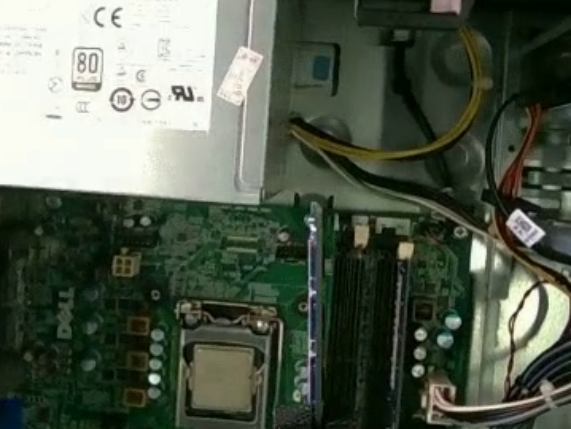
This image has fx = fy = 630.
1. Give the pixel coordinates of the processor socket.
(x=226, y=372)
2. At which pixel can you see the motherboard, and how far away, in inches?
(x=91, y=274), 12.6 inches
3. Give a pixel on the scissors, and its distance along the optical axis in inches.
Not visible.
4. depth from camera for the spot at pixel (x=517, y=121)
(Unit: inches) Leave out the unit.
12.1
